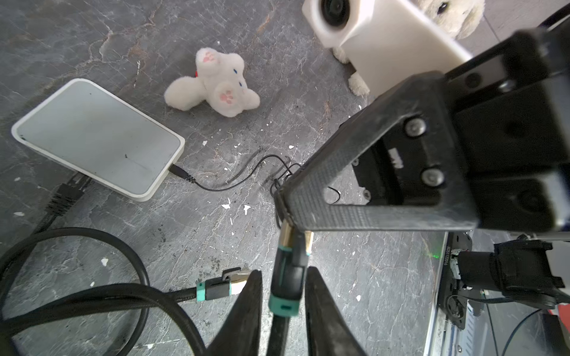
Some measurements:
Q1. Where does the small white plush lie, in millimeters, relative to the point between the gripper's closed fingertips? Use camera axes x right, y down, z forward.
A1. (-80, -142, 133)

Q2. Estimate the switch's position minus the fingertip point, component-wise along the camera axes x right, y down, z forward, in millimeters.
A2. (-164, -75, 81)

Q3. Suppose the fingertips of the gripper sit at the origin. Along the camera axes, x right, y down, z forward, where is the chunky black connector, in millimeters?
A3. (-176, -33, 67)

